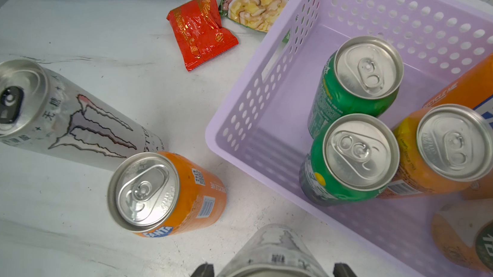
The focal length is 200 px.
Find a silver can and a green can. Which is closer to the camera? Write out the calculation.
Silver can: at (52, 119), depth ≈ 13.6 cm
Green can: at (362, 76), depth ≈ 16.3 cm
Depths: 13.6 < 16.3
Closer: silver can
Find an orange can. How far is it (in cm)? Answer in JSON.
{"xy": [166, 197], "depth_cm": 14.8}
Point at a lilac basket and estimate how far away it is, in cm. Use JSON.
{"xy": [443, 36], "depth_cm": 23.7}
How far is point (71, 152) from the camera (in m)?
0.160
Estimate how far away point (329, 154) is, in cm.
15.2
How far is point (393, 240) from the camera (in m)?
0.238
